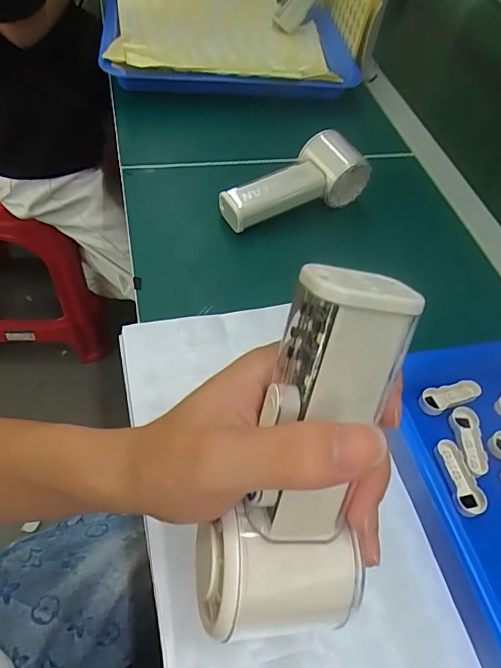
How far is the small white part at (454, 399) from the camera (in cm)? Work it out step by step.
Opposite edges: (419, 404), (481, 391)
Real span ≈ 4.9 cm
Apparent span = √((481 - 419)² + (404 - 391)²) = 63 px
Focal length ≈ 470 px
Depth = focal length · real span / apparent span = 470 · 4.9 / 63 = 36.6 cm
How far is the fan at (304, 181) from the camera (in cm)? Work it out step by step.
Opposite edges: (232, 230), (359, 152)
Real span ≈ 14.6 cm
Apparent span = √((359 - 232)² + (230 - 152)²) = 149 px
Depth = focal length · real span / apparent span = 470 · 14.6 / 149 = 46.1 cm
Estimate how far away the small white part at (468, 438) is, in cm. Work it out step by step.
Opposite edges: (458, 406), (485, 474)
Real span ≈ 5.2 cm
Apparent span = √((485 - 458)² + (474 - 406)²) = 73 px
Depth = focal length · real span / apparent span = 470 · 5.2 / 73 = 33.5 cm
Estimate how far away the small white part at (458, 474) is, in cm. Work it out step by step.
Opposite edges: (441, 440), (479, 516)
Real span ≈ 5.8 cm
Apparent span = √((479 - 441)² + (516 - 440)²) = 85 px
Depth = focal length · real span / apparent span = 470 · 5.8 / 85 = 32.1 cm
